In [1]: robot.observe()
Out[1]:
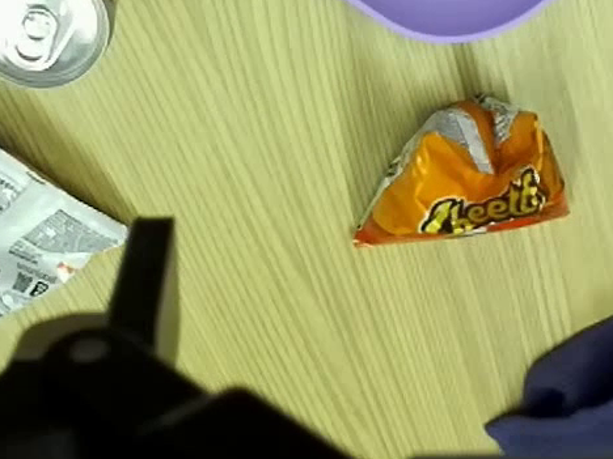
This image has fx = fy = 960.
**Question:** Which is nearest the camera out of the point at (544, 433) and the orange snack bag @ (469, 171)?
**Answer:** The orange snack bag @ (469, 171).

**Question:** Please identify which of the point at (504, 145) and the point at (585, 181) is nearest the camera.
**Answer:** The point at (504, 145).

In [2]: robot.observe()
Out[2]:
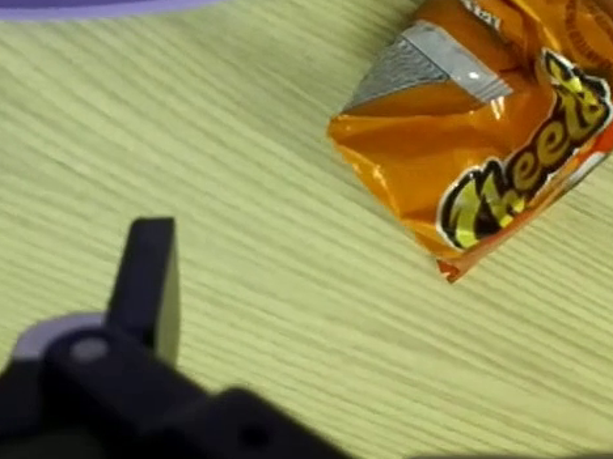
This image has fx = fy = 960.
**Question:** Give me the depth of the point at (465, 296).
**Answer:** 35.8 cm.

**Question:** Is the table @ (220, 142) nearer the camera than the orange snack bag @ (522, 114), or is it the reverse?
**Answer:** The orange snack bag.

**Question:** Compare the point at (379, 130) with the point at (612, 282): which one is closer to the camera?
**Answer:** The point at (379, 130).

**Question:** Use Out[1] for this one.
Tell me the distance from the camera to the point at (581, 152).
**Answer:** 53.1 cm.

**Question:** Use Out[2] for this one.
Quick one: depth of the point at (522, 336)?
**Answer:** 37.1 cm.

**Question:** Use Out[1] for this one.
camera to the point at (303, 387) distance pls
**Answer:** 61.0 cm.

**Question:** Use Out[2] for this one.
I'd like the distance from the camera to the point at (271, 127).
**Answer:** 31.5 cm.

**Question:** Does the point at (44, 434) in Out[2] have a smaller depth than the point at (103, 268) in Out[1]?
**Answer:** Yep.

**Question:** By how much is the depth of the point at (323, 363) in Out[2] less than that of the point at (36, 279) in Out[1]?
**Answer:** 14.8 cm.

